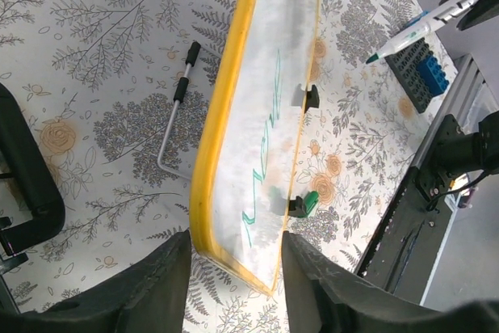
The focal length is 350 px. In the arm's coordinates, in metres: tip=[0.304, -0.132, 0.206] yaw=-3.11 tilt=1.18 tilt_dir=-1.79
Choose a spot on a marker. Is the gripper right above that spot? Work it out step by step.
Marker: at (436, 20)
Going straight down, the gripper lands at: (130, 261)
Error right in the picture: about 0.095 m
Error up in the picture: about 0.118 m
Picture right, in the arm's axes = (cos(yaw), sin(yaw)) = (cos(-3.11), sin(-3.11)) = (-1.000, -0.032)
Picture up, in the arm's axes = (-sin(yaw), cos(yaw)) = (0.032, -1.000)
Move = error right * picture right + error up * picture up = 0.095 * (-1.000, -0.032) + 0.118 * (0.032, -1.000) = (-0.091, -0.121) m
Goal = tip + move = (0.304, -0.132) + (-0.091, -0.121) = (0.213, -0.253) m
Distance to move = sqrt((-0.091)^2 + (-0.121)^2) = 0.151 m
Lined up (within 0.02 m)? 0.151 >= 0.02, so no
